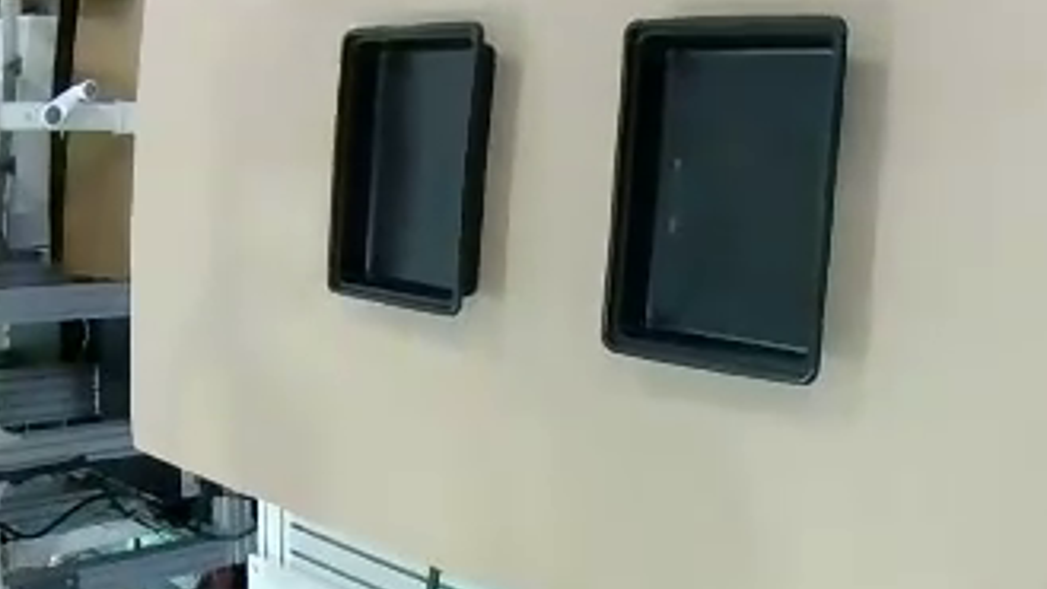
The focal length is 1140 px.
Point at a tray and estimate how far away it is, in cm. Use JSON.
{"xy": [730, 100], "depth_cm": 62.3}
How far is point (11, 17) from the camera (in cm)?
220.3
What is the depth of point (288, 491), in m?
0.913
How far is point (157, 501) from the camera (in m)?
2.376
